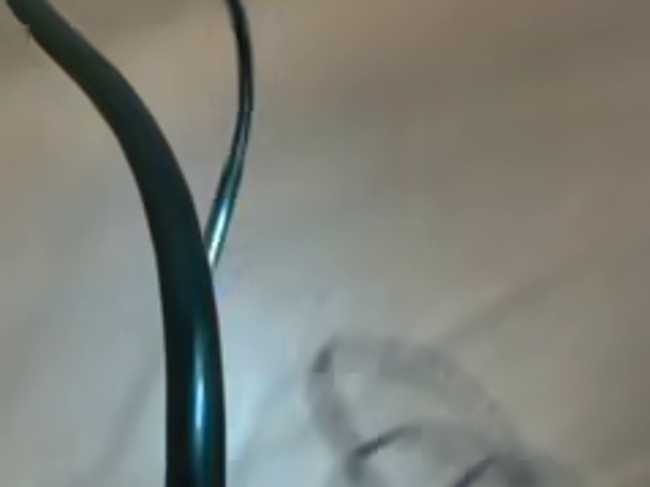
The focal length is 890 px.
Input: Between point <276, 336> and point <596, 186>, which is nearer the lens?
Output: Point <276, 336>, I think.
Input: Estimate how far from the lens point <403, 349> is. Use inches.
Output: Roughly 21.2 in from the viewpoint.
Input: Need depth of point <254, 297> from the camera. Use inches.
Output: About 21.1 in.
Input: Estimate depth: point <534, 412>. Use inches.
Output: The depth is 21.2 in.
